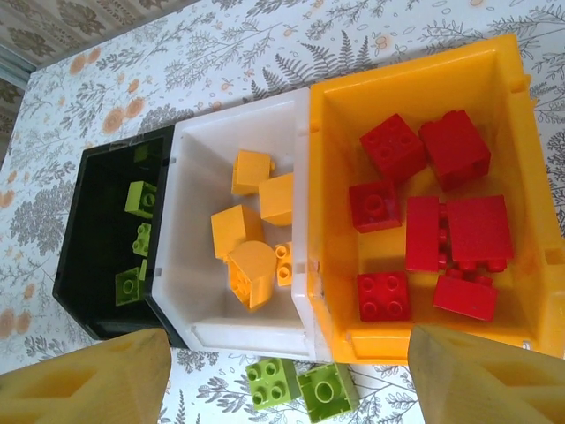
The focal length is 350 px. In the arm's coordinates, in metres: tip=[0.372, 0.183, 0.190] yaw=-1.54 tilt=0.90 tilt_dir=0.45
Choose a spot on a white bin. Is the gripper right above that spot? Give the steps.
White bin: pixel (199, 265)
Spot straight below the gripper: (387, 339)
Offset right in the picture ~ -0.144 m
Offset up in the picture ~ 0.058 m
Picture right, in the arm's axes = (cos(yaw), sin(yaw)) = (cos(-1.54), sin(-1.54)) = (0.031, -1.000)
Picture up, in the arm's axes = (-sin(yaw), cos(yaw)) = (1.000, 0.031)
Move = offset right * picture right + offset up * picture up = -0.144 * (0.031, -1.000) + 0.058 * (1.000, 0.031) = (0.054, 0.146) m
Target = tip + move = (0.372, 0.183) + (0.054, 0.146) = (0.426, 0.329) m
Length of the move = sqrt(0.054**2 + 0.146**2) = 0.156 m
Lined up (within 0.02 m)? 0.156 >= 0.02, so no
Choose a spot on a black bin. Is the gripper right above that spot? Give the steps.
Black bin: pixel (75, 265)
Spot straight below the gripper: (387, 339)
Offset right in the picture ~ -0.266 m
Offset up in the picture ~ 0.065 m
Picture right, in the arm's axes = (cos(yaw), sin(yaw)) = (cos(-1.54), sin(-1.54)) = (0.031, -1.000)
Picture up, in the arm's axes = (-sin(yaw), cos(yaw)) = (1.000, 0.031)
Move = offset right * picture right + offset up * picture up = -0.266 * (0.031, -1.000) + 0.065 * (1.000, 0.031) = (0.057, 0.268) m
Target = tip + move = (0.372, 0.183) + (0.057, 0.268) = (0.429, 0.451) m
Length of the move = sqrt(0.057**2 + 0.268**2) = 0.274 m
Lined up (within 0.02 m)? 0.274 >= 0.02, so no
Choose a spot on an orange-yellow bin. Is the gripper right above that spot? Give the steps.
Orange-yellow bin: pixel (415, 79)
Spot straight below the gripper: (387, 339)
Offset right in the picture ~ 0.040 m
Offset up in the picture ~ 0.148 m
Picture right, in the arm's axes = (cos(yaw), sin(yaw)) = (cos(-1.54), sin(-1.54)) = (0.031, -1.000)
Picture up, in the arm's axes = (-sin(yaw), cos(yaw)) = (1.000, 0.031)
Move = offset right * picture right + offset up * picture up = 0.040 * (0.031, -1.000) + 0.148 * (1.000, 0.031) = (0.149, -0.035) m
Target = tip + move = (0.372, 0.183) + (0.149, -0.035) = (0.521, 0.148) m
Length of the move = sqrt(0.149**2 + (-0.035)**2) = 0.153 m
Lined up (within 0.02 m)? 0.153 >= 0.02, so no
